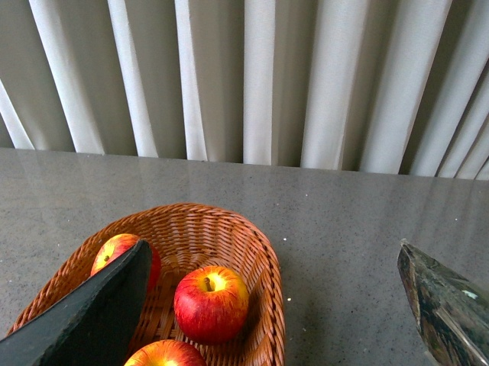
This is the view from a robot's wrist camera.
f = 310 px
**Is the red apple @ <211, 295>'s width under 3 centimetres? (yes/no)**
No

**What's the distance between the brown basket @ <194, 235> and the red apple @ <211, 295>? No need to be exact. Spell it out.**
Sixteen centimetres

